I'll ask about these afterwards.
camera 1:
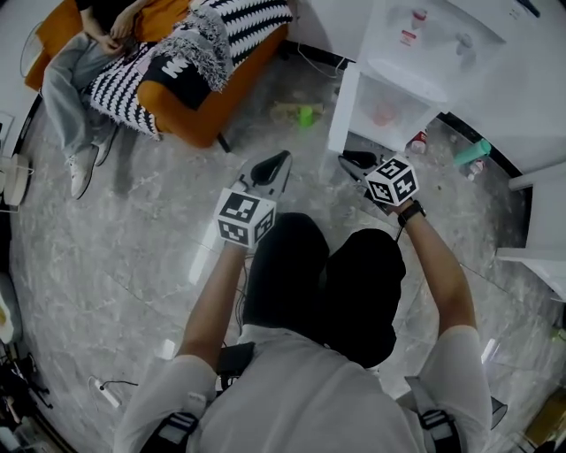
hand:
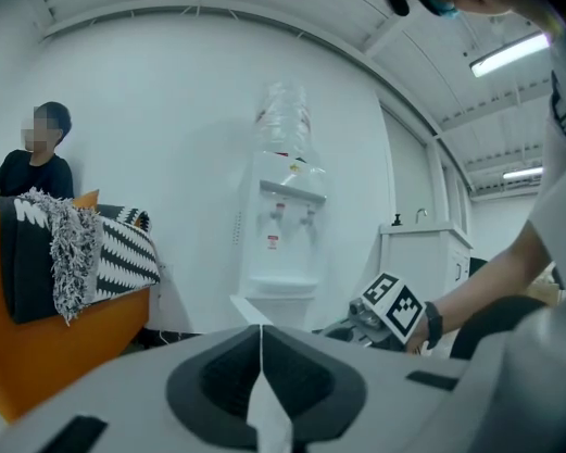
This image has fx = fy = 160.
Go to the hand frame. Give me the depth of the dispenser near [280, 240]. I'd estimate 519 mm.
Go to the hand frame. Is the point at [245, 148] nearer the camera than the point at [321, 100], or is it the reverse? The point at [245, 148] is closer to the camera.
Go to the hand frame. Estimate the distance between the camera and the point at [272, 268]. It's 494 mm away.
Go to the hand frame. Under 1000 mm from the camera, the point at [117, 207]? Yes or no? Yes.
